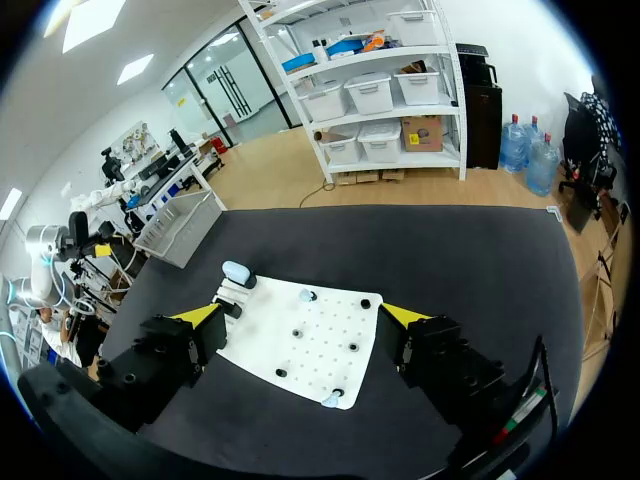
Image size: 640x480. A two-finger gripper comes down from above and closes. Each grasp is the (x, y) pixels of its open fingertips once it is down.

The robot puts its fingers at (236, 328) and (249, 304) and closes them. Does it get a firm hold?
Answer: Yes

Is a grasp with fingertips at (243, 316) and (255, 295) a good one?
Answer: No

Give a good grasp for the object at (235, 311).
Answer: [[236, 326], [248, 305]]

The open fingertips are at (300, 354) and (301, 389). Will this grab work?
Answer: No

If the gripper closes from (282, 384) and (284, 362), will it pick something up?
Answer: Yes

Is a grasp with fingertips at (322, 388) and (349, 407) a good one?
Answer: Yes

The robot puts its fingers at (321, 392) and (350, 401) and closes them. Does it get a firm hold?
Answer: Yes

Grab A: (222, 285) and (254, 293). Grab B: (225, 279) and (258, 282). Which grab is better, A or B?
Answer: B

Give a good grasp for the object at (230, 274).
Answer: [[236, 290], [247, 266]]

